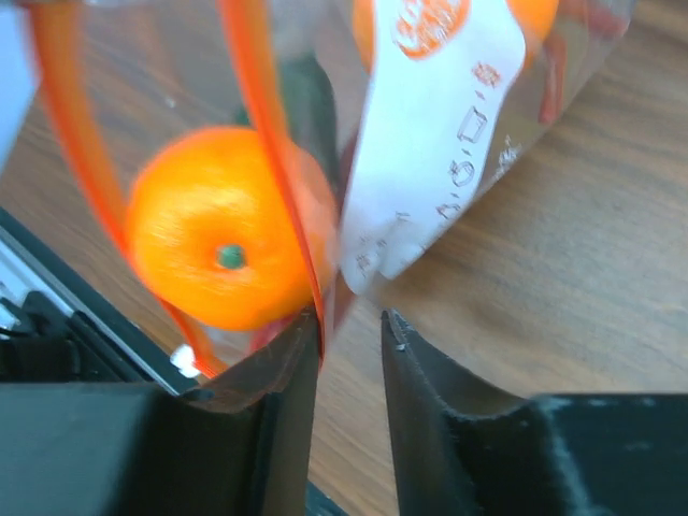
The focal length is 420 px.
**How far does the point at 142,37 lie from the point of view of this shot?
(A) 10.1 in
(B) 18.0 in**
B

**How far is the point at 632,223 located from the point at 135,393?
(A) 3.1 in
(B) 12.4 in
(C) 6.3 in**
B

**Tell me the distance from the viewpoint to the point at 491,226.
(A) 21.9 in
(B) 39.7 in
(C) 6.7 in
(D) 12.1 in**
D

